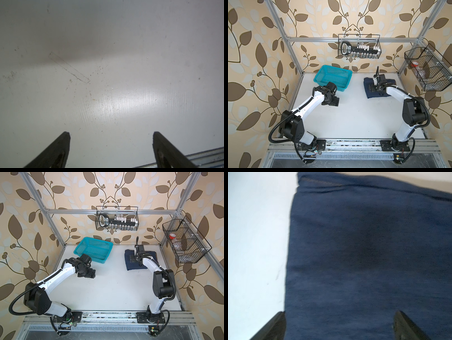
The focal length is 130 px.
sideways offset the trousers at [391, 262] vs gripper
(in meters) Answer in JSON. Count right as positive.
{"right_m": 0.076}

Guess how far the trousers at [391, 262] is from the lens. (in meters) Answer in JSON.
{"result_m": 0.187}

